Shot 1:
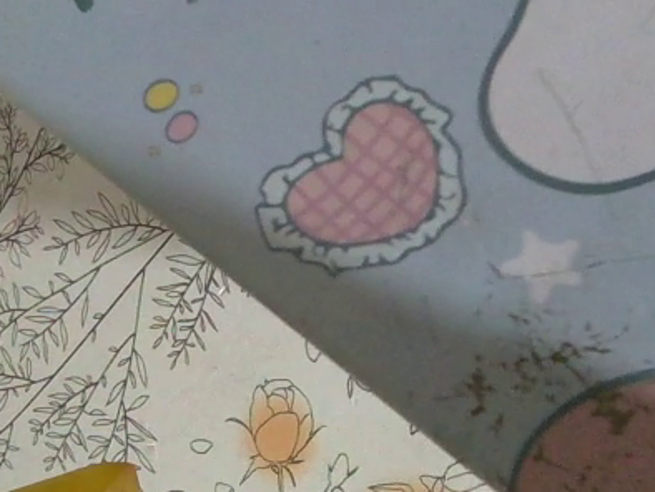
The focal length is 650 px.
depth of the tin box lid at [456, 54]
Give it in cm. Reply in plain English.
Seen from the camera, the tin box lid at [456, 54] lies at a depth of 5.4 cm.
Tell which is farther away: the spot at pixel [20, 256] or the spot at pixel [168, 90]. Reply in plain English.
Between the spot at pixel [20, 256] and the spot at pixel [168, 90], the object deeper in the scene is the spot at pixel [20, 256].
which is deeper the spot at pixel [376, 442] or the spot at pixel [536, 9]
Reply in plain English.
Of the spot at pixel [376, 442] and the spot at pixel [536, 9], the camera is farther from the spot at pixel [376, 442].
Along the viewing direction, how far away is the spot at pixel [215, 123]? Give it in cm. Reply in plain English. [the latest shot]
The depth at the spot at pixel [215, 123] is 6.4 cm.
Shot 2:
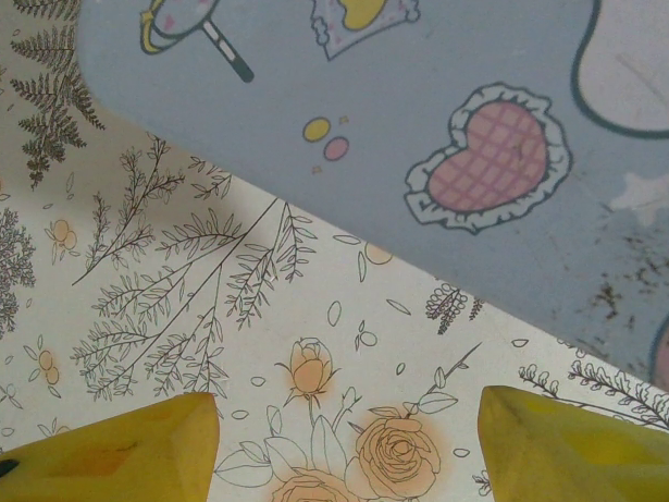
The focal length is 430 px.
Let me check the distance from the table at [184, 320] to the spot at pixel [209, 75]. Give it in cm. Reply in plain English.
distance from the table at [184, 320] to the spot at pixel [209, 75] is roughly 11.8 cm
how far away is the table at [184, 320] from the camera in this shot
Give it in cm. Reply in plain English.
The camera sees the table at [184, 320] at a depth of 16.5 cm.
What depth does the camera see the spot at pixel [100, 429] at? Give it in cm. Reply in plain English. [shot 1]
The z-distance from the camera to the spot at pixel [100, 429] is 16.5 cm.
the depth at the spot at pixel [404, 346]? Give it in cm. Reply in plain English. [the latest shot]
The spot at pixel [404, 346] is at a depth of 13.1 cm.
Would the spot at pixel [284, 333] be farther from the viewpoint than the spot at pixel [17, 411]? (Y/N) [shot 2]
N
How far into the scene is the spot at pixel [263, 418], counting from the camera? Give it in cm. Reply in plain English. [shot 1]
The spot at pixel [263, 418] has a depth from the camera of 14.7 cm.
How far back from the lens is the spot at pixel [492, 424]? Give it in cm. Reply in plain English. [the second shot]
Looking through the camera, the spot at pixel [492, 424] is about 8.8 cm away.
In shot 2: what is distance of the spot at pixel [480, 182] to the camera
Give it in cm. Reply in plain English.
The spot at pixel [480, 182] sits 5.3 cm from the camera.
